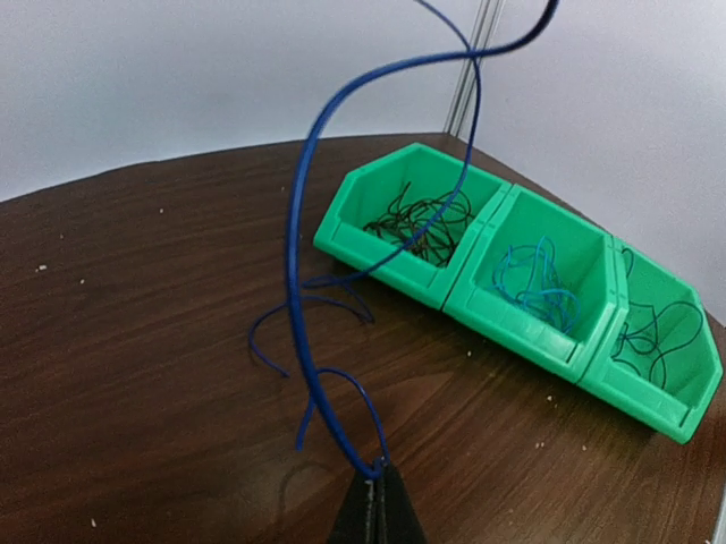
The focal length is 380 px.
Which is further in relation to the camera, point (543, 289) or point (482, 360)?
point (543, 289)

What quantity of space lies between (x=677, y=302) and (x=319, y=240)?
14.85 inches

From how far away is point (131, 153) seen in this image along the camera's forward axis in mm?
429

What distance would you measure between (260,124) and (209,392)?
0.449 metres

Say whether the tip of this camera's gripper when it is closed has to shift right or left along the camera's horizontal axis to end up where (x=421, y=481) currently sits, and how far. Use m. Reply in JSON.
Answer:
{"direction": "right", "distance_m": 0.028}

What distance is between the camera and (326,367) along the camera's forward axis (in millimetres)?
255

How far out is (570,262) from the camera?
375 mm

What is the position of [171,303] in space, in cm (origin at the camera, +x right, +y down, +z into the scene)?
(-15.5, 1.6, 26.7)

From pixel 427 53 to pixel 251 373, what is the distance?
665mm

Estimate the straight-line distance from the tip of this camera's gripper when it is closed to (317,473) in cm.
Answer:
12.2

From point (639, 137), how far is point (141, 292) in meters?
0.736

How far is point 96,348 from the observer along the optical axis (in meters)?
0.219

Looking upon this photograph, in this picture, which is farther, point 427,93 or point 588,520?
point 427,93

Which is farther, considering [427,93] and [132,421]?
[427,93]

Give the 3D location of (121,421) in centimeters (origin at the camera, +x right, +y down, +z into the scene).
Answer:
(-15.2, 8.4, 18.7)

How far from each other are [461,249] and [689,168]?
1.693 feet

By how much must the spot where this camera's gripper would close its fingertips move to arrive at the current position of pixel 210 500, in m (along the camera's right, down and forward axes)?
(-0.088, 0.063, 0.076)

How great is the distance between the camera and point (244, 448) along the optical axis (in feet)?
0.649

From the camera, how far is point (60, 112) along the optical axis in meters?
0.331

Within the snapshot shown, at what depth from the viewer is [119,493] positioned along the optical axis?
15.5 centimetres

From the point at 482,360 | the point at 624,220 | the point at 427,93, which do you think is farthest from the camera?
the point at 427,93

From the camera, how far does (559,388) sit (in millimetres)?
280

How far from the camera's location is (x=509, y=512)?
0.637 ft

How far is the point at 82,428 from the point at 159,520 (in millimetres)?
77

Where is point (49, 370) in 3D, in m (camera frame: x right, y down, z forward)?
(-0.223, 0.060, 0.194)

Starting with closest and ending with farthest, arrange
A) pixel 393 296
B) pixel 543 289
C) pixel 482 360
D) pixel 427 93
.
pixel 482 360 < pixel 393 296 < pixel 543 289 < pixel 427 93

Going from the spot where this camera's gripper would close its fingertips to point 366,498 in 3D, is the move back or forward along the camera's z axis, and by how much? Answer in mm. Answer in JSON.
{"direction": "back", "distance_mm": 19}
